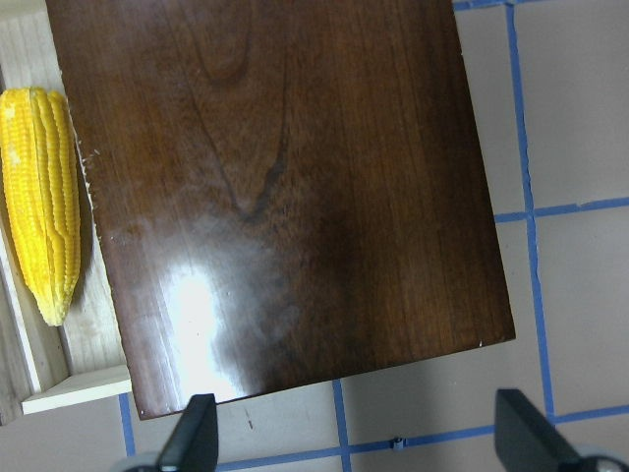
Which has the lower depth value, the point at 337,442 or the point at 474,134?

Should be the point at 474,134.

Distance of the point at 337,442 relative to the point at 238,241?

328 mm or so.

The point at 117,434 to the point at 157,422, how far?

About 48 mm apart.

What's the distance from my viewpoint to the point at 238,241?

The camera is 300 mm from the point at 238,241.

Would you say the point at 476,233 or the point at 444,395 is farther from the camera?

the point at 444,395

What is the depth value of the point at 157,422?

It's roughly 518 mm from the lens.

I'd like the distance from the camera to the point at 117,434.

About 518 mm from the camera.

